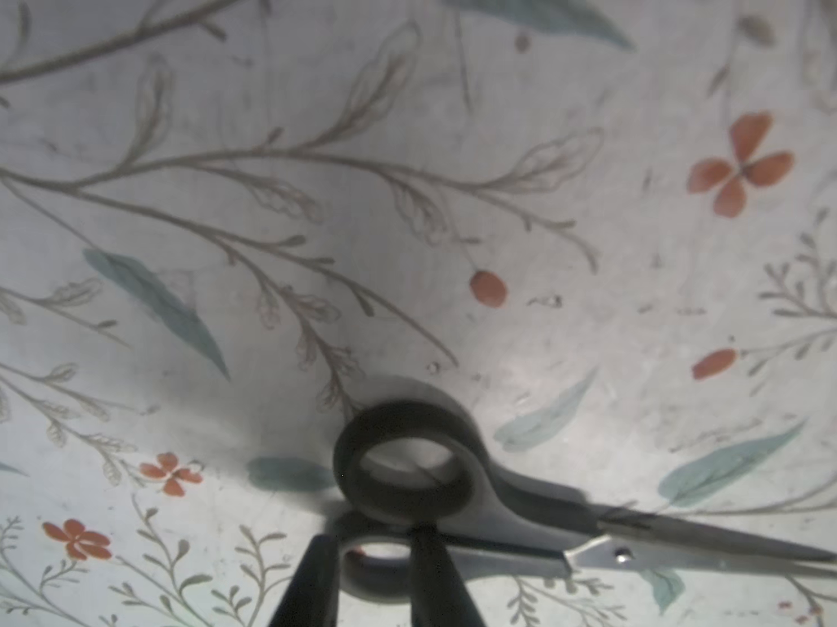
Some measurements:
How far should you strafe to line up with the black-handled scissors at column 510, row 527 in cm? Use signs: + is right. +3.5
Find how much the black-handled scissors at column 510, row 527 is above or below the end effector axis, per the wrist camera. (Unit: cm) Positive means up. +0.5
